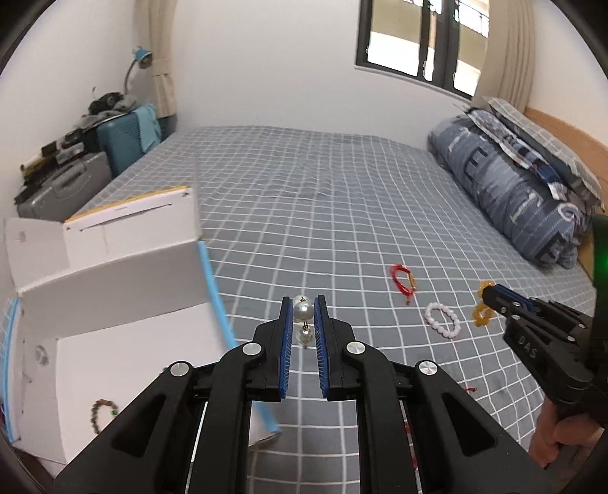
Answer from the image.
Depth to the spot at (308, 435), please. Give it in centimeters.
20.1 cm
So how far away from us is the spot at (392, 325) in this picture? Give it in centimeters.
32.7 cm
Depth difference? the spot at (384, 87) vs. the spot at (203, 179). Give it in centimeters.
20.4 cm
